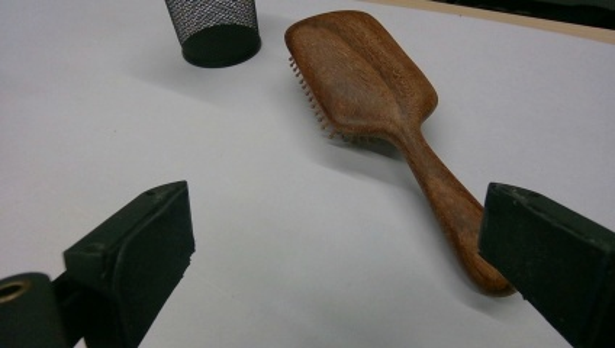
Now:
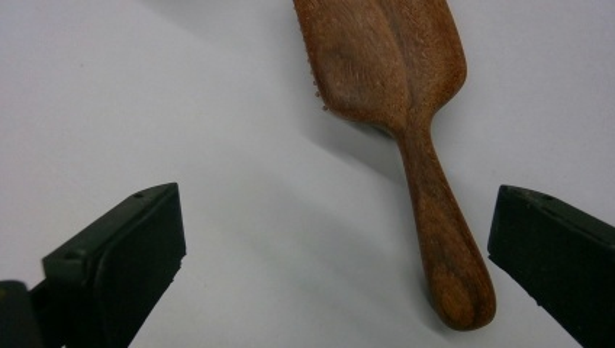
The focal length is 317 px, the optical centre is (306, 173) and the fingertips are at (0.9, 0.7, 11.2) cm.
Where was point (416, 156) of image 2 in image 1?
[415, 150]
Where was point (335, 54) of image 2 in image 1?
[336, 88]
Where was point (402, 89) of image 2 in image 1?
[392, 103]
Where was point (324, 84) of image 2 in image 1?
[329, 109]
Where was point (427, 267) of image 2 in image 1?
[450, 237]
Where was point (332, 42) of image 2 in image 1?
[332, 81]
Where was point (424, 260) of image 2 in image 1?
[445, 232]
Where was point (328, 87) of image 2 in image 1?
[333, 110]
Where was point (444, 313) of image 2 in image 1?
[481, 275]
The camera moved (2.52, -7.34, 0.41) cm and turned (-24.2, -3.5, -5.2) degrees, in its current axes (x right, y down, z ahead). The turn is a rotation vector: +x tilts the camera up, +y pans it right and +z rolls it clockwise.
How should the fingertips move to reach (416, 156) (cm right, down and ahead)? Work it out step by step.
In image 1: (415, 150)
Lens distortion: small
With the camera's turn undone = (415, 150) rotated by (24.2, 3.5, 5.2) degrees = (462, 13)
Shift in y = 13 - 156 = -143 px
Pixels from centre = 13 - 173 = -160 px
Depth = (focal length · move down - pixels from centre · move ahead) / shift = (317 · (-7.34) - (-160) · 0.41) / (-143) = (-2326.78 - (-65.6)) / (-143) = -2261.18 / (-143) = 15.8 cm
Right of the camera = (x - centre x) · depth / focal length = (416 - 306) · 15.8 / 317 = 5.5 cm
Down from the camera = (y - centre y) · depth / focal length = (156 - 173) · 15.8 / 317 = -0.8 cm
From the fingertips = (right, down, depth) - fingertips = (5.5, -0.8, 15.8) - (0.9, 0.7, 11.2) = (4.6, -1.5, 4.6) cm
Would the fingertips close on that exact spot? no
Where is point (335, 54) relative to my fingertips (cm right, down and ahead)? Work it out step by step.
In image 1: (336, 88)
Lens distortion: small
With the camera's turn undone = (336, 88) rotated by (24.2, 3.5, 5.2) degrees = (383, -82)
Shift in y = -82 - 54 = -136 px
Pixels from centre = -82 - 173 = -255 px
Depth = (focal length · move down - pixels from centre · move ahead) / shift = (317 · (-7.34) - (-255) · 0.41) / (-136) = (-2326.78 - (-104.55)) / (-136) = -2222.23 / (-136) = 16.3 cm
Right of the camera = (x - centre x) · depth / focal length = (335 - 306) · 16.3 / 317 = 1.5 cm
Down from the camera = (y - centre y) · depth / focal length = (54 - 173) · 16.3 / 317 = -6.1 cm
From the fingertips = (right, down, depth) - fingertips = (1.5, -6.1, 16.3) - (0.9, 0.7, 11.2) = (0.6, -6.8, 5.1) cm
Would the fingertips close on that exact spot? no
